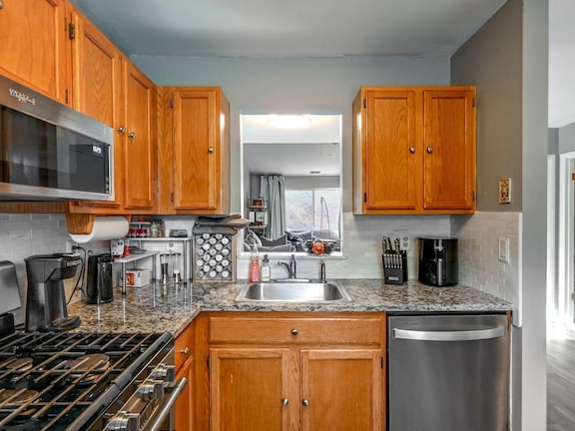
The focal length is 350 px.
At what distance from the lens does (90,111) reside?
59.8 inches

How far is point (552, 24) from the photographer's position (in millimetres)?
2126

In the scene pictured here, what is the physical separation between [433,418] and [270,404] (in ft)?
2.81

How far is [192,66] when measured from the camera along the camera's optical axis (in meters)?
2.54

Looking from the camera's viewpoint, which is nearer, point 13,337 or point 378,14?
point 13,337

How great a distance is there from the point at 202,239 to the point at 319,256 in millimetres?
856

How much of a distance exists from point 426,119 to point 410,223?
755 millimetres

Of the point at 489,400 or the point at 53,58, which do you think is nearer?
the point at 53,58

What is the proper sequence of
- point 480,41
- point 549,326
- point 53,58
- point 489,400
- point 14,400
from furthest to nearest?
point 549,326, point 480,41, point 489,400, point 53,58, point 14,400

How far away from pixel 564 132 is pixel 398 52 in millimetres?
3173

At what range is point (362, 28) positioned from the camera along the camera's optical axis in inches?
84.5

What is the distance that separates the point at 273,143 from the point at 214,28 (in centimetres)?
104

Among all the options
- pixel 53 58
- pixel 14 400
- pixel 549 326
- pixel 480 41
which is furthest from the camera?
pixel 549 326

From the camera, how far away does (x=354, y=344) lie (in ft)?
6.01

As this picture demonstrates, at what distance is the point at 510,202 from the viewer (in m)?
1.83

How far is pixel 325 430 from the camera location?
183 centimetres

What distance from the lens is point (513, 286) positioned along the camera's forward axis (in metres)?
1.79

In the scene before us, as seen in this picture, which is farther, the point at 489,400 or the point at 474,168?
the point at 474,168

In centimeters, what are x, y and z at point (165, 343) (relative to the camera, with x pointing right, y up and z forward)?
(-48, -50, 136)

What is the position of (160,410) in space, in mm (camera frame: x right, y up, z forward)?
(-443, -680, 1202)

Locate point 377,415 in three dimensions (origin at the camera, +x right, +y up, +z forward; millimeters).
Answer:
(480, -1062, 1816)

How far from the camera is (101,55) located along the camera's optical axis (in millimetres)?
1629

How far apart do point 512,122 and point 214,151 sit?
171cm
